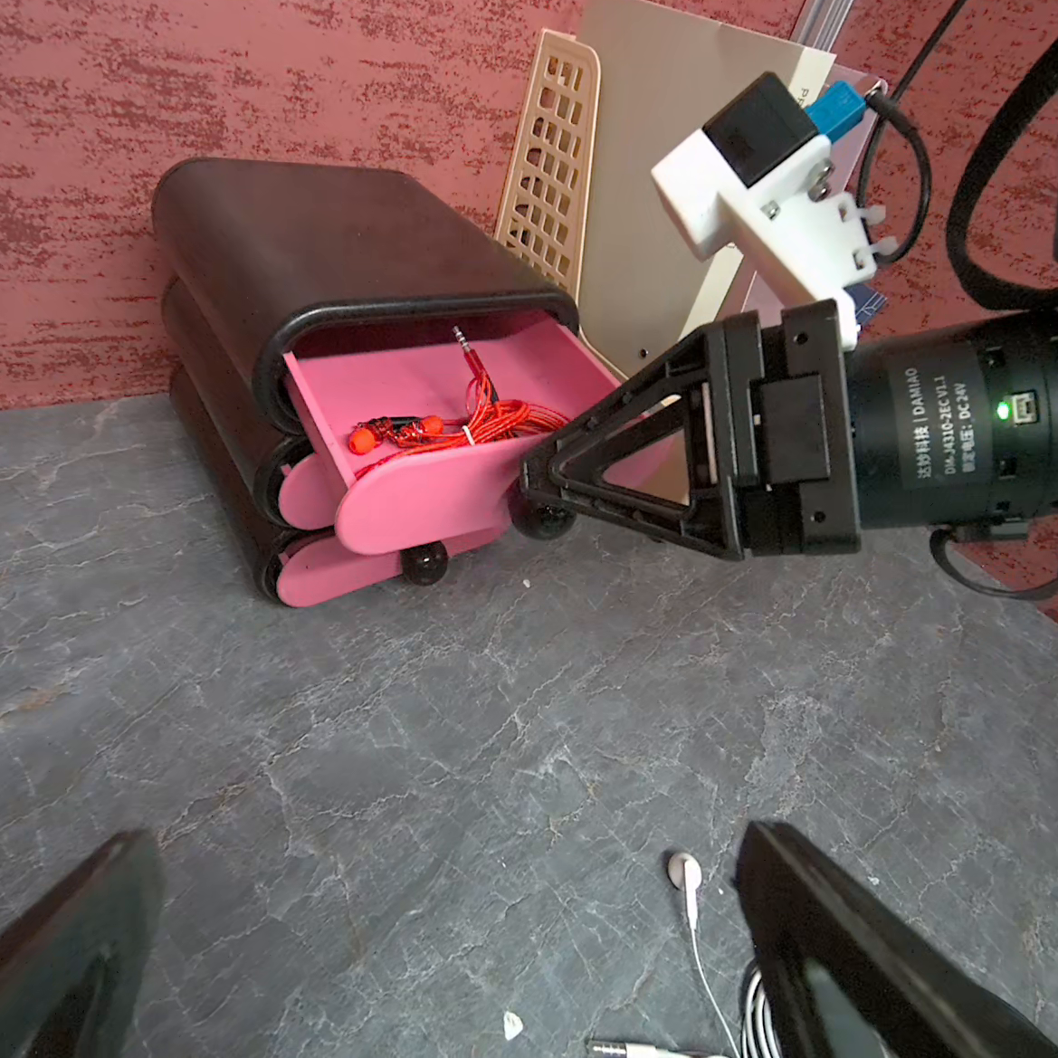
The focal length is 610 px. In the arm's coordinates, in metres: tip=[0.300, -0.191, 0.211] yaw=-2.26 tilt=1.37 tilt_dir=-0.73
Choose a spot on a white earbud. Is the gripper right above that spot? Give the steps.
White earbud: at (684, 867)
Where the gripper would land: below the image
Gap right in the image: about 0.161 m
Gap up in the image: about 0.092 m
Image right, in the arm's axes = (cos(yaw), sin(yaw)) = (cos(-2.26), sin(-2.26)) = (-0.636, -0.772)
Image up, in the arm's axes = (-sin(yaw), cos(yaw)) = (0.772, -0.636)
Move = gap right * image right + gap up * image up = 0.161 * (-0.636, -0.772) + 0.092 * (0.772, -0.636) = (-0.031, -0.183) m
New position = tip + move = (0.300, -0.191) + (-0.031, -0.183) = (0.269, -0.374) m
Distance to move = sqrt((-0.031)^2 + (-0.183)^2) = 0.186 m
Lined up (within 0.02 m)? 0.186 >= 0.02, so no
